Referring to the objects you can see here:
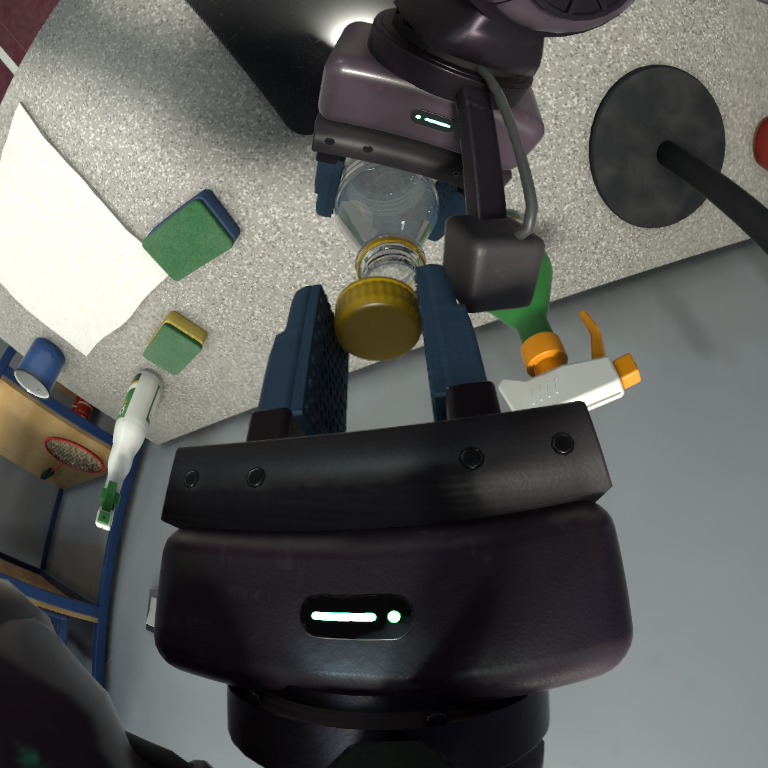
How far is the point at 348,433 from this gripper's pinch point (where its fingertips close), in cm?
6.8

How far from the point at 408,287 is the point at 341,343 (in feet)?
0.101

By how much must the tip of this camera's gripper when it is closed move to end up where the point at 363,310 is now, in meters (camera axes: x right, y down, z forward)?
(-0.005, 0.002, -0.016)

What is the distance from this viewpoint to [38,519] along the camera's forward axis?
38.01 inches

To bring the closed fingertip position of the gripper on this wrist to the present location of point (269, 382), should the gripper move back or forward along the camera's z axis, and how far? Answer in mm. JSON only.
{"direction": "back", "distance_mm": 37}

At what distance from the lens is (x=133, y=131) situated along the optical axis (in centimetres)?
22.0

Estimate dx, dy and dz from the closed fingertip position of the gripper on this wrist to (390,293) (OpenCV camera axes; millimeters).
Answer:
(4, -4, -16)

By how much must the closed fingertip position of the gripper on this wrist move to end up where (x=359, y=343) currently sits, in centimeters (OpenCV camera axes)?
(-0.7, 1.1, -0.4)

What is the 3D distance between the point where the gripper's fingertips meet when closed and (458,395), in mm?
62

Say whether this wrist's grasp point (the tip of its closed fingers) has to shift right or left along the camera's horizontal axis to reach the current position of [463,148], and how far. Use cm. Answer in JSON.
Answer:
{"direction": "right", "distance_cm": 2.8}

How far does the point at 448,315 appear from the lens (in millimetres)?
94

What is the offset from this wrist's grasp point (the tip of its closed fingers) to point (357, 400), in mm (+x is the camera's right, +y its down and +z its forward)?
(-36, 49, 380)

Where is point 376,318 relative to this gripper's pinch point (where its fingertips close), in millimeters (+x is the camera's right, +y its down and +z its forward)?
(0, 4, -13)

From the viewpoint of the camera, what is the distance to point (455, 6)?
0.067m

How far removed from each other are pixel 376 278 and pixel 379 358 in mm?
30

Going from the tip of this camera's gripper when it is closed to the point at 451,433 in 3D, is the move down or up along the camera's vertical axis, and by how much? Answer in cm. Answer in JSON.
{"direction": "down", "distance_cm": 3.5}

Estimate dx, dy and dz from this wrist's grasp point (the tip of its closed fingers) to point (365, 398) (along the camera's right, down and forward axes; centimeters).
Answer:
(-2.4, 4.6, 37.4)

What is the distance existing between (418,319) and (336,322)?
0.028 metres

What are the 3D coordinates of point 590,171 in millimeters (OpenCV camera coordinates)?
(211, -217, 274)

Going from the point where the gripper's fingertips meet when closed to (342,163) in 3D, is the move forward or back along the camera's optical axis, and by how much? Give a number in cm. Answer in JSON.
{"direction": "forward", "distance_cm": 2.7}
